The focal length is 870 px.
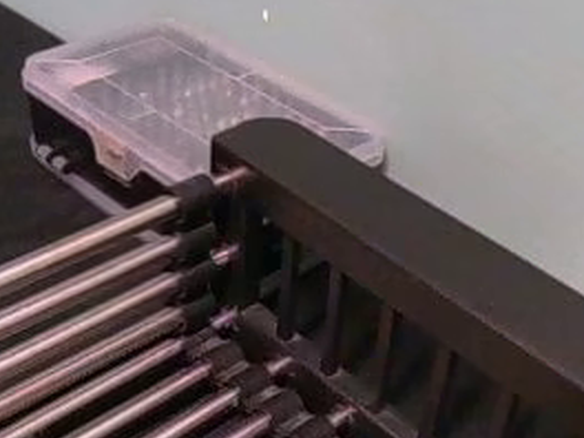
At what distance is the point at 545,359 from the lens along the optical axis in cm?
21.9

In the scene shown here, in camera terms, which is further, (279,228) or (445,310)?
(279,228)

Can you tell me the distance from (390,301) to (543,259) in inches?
4.57

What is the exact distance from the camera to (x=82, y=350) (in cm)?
29.4

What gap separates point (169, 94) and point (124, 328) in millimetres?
140

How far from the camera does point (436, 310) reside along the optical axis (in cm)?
24.3

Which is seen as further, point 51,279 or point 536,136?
point 536,136

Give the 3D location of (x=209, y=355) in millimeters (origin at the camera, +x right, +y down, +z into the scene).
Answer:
(-30, 50, 317)

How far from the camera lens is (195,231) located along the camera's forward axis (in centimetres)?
30.0

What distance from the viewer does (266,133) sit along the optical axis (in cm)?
30.4

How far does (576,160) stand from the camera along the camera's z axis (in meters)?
0.319

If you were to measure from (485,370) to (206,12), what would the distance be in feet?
0.914

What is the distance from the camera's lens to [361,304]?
0.281 m

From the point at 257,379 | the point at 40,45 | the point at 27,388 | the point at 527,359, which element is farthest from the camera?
the point at 40,45

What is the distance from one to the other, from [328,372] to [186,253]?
64 millimetres

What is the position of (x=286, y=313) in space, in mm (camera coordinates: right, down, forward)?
(-2, 34, 310)

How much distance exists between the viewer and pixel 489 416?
0.249 metres

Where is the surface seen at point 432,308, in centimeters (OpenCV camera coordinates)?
(4.0, 2.6, 24.5)

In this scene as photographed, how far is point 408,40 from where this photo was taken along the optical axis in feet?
1.184

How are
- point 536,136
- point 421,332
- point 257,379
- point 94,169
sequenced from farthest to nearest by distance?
1. point 94,169
2. point 536,136
3. point 257,379
4. point 421,332

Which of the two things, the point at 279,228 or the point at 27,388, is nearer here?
the point at 27,388

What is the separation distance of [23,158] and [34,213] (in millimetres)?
51

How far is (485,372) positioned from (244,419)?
0.325 ft
